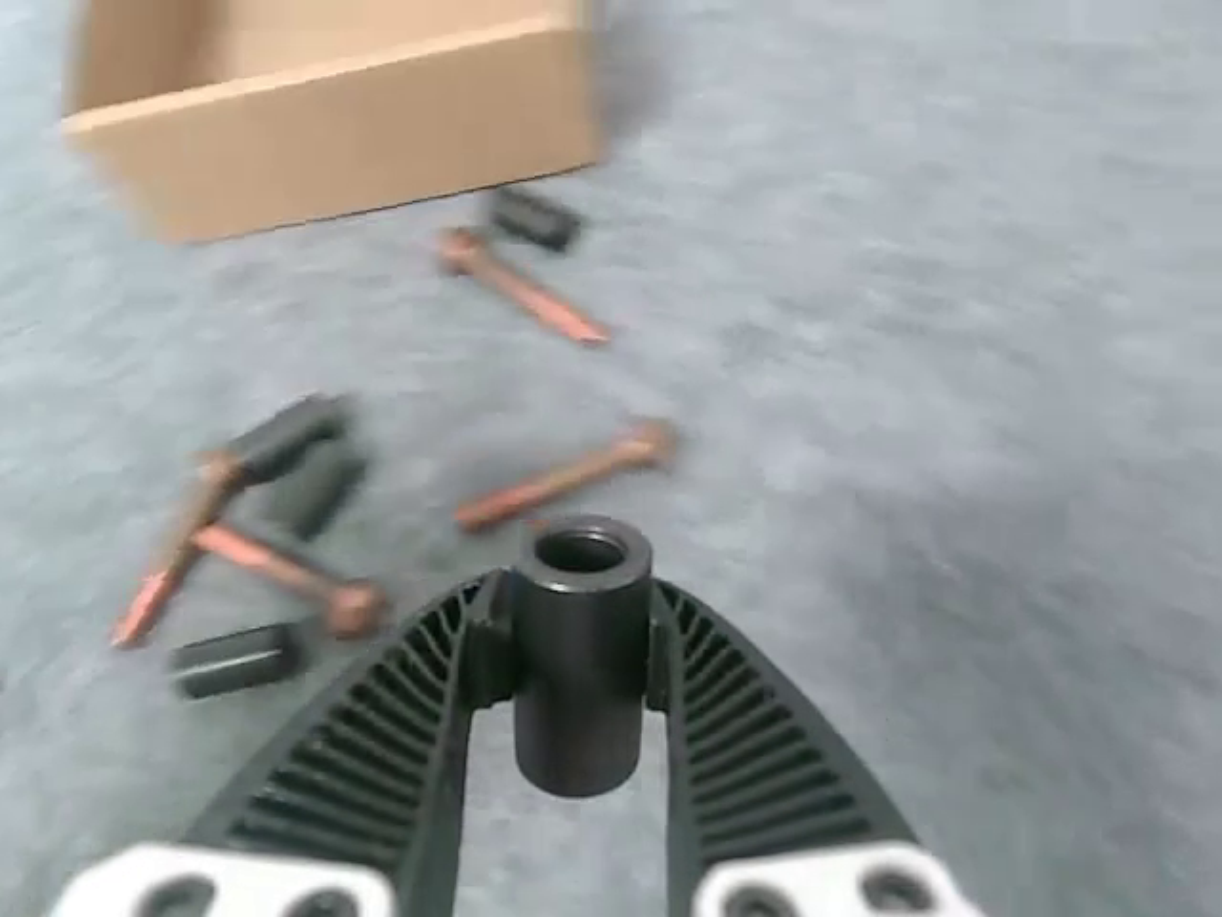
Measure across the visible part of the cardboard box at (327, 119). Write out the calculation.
Actual span ≈ 19.1 cm
Edge pixels: (65, 119), (596, 119)
Span in the image = 596 - 65 = 531 px
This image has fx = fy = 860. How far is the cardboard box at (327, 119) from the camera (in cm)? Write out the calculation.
Distance = focal length * actual span / span in the image = 860 * 19.1 / 531 = 30.9 cm
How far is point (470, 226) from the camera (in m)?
0.351
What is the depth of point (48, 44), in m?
0.442
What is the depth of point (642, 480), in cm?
29.2
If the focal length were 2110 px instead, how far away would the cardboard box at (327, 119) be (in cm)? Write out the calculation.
Distance = focal length * actual span / span in the image = 2110 * 19.1 / 531 = 75.9 cm
